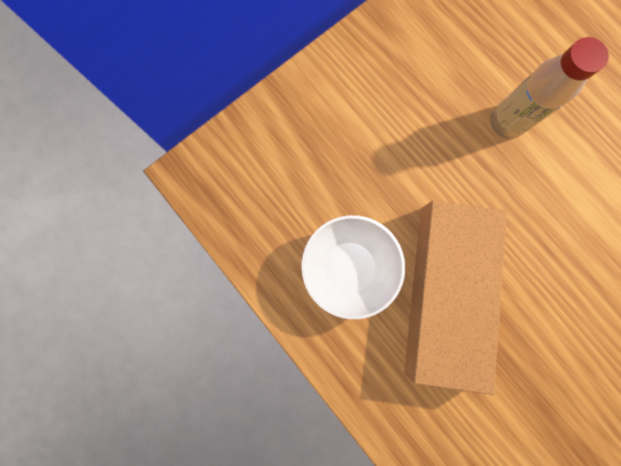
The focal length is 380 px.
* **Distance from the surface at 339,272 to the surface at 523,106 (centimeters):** 24.1 centimetres
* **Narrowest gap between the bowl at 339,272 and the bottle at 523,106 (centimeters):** 17.4 centimetres
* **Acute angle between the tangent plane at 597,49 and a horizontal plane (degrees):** 0 deg
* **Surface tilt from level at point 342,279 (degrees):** 0 deg
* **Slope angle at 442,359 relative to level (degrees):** 0 deg
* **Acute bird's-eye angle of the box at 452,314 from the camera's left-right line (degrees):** 82 deg
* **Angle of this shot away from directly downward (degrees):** 8 deg
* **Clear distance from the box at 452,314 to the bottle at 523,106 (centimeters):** 9.2 centimetres
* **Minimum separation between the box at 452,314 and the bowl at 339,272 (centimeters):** 1.9 centimetres
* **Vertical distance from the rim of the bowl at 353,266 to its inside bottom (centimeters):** 3.4 centimetres
